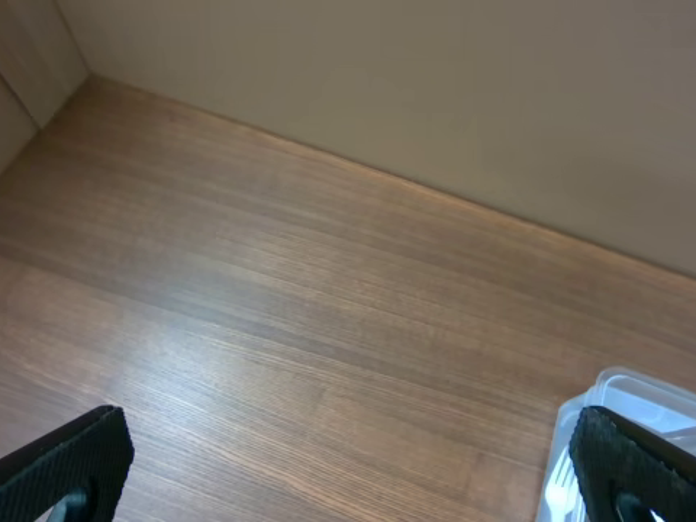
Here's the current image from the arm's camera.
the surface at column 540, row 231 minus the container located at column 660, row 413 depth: 14.8 cm
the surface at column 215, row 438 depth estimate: 46.3 cm
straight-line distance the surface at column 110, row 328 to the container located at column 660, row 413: 56.0 cm
